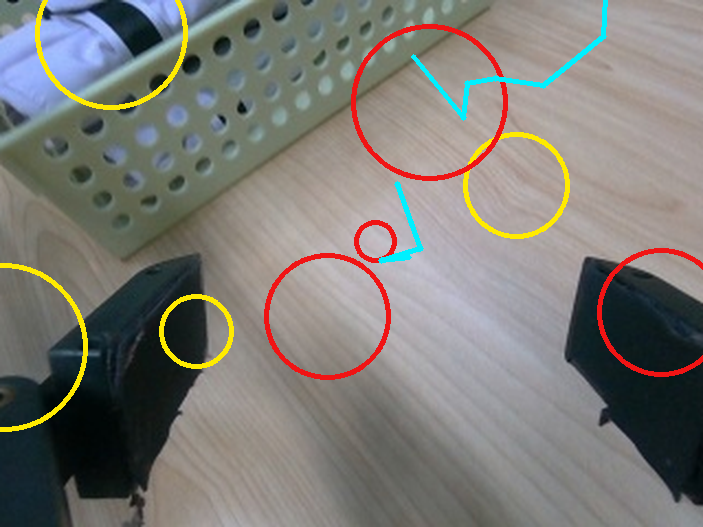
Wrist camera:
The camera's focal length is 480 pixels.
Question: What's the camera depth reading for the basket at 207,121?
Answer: about 21.0 centimetres

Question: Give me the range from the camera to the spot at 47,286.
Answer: about 22.6 centimetres

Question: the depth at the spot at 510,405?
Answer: about 17.0 centimetres

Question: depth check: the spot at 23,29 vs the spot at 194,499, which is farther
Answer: the spot at 23,29

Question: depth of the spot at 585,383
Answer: about 17.1 centimetres

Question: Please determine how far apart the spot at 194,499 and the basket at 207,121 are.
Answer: about 15.3 centimetres

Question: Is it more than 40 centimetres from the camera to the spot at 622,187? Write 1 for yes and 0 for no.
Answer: 0

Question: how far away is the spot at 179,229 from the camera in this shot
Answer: about 23.5 centimetres

